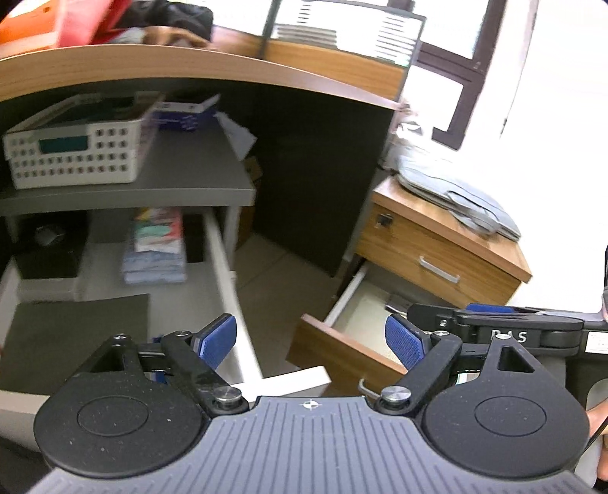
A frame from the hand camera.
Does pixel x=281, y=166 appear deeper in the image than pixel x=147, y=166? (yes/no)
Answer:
Yes
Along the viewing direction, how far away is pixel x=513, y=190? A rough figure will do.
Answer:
31 inches
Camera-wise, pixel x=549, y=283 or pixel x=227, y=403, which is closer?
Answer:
Pixel x=227, y=403
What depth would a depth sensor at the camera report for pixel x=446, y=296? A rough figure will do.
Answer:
23 inches
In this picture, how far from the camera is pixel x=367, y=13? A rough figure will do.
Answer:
28 inches
